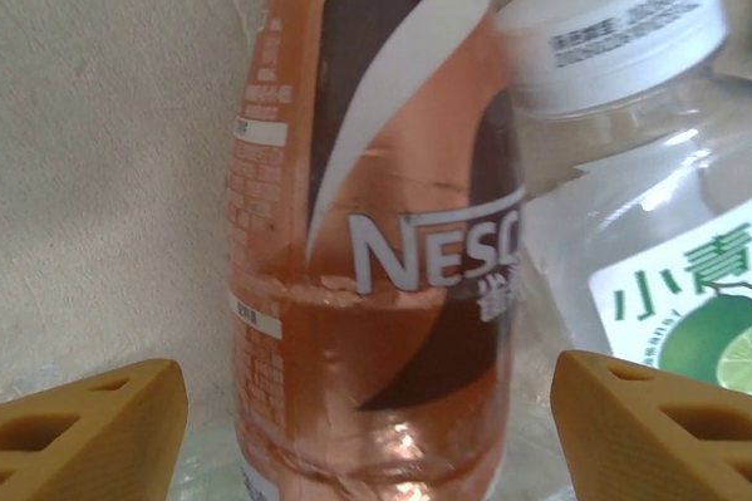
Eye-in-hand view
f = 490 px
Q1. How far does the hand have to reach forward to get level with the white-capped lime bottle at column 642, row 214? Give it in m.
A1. About 0.014 m, forward only.

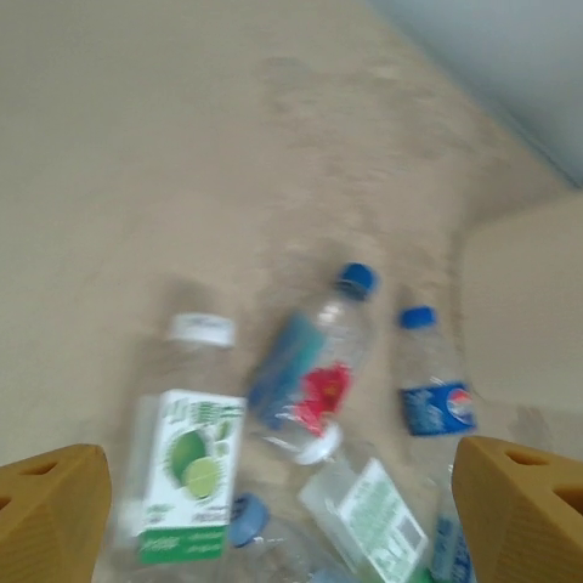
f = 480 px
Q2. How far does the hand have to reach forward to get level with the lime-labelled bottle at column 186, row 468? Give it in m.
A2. About 0.129 m, forward only.

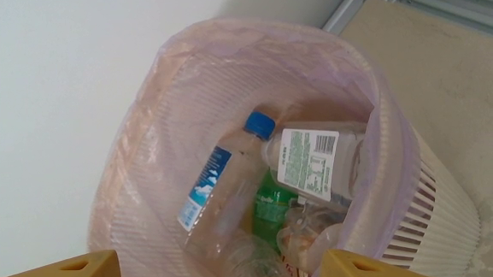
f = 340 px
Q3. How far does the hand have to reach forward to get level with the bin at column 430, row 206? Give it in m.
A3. About 0.099 m, forward only.

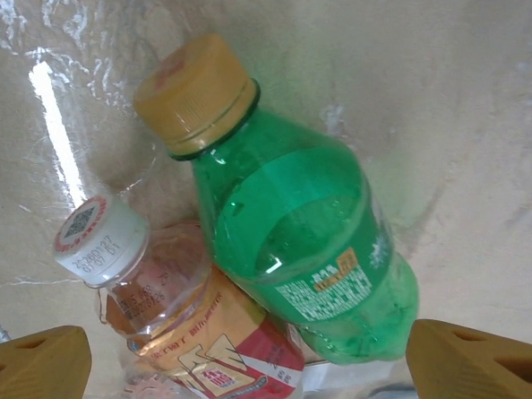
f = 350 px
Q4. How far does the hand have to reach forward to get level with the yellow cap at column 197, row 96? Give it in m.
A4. About 0.016 m, forward only.

